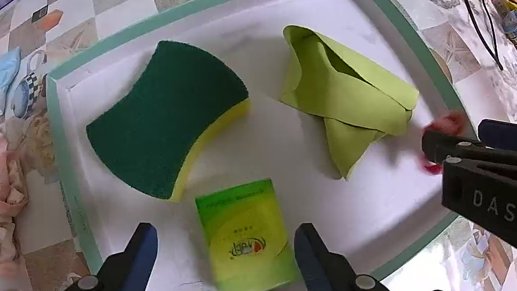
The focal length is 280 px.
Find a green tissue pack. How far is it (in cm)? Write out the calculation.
Pixel: (245, 238)
Endpoints: (207, 250), (286, 229)
Span in pixels = √((286 − 207)² + (250 − 229)²) = 82 px
Actual span ≈ 4.8 cm
Depth = focal length × actual span / span in pixels = 280 × 4.8 / 82 = 16.4 cm
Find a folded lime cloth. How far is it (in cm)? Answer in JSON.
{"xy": [347, 96], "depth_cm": 17.2}
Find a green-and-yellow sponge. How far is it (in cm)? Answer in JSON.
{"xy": [166, 118], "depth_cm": 16.6}
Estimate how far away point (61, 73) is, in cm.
19.2
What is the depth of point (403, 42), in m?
0.195
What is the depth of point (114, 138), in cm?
16.6
